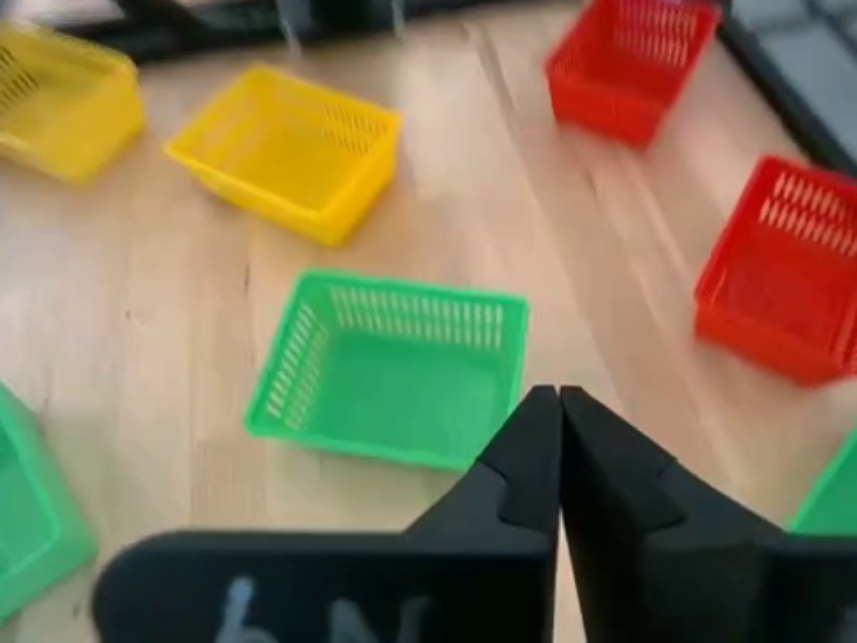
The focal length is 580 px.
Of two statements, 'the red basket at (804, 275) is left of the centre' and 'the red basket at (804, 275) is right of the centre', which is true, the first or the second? the second
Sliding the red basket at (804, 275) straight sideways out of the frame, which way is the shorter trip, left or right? right
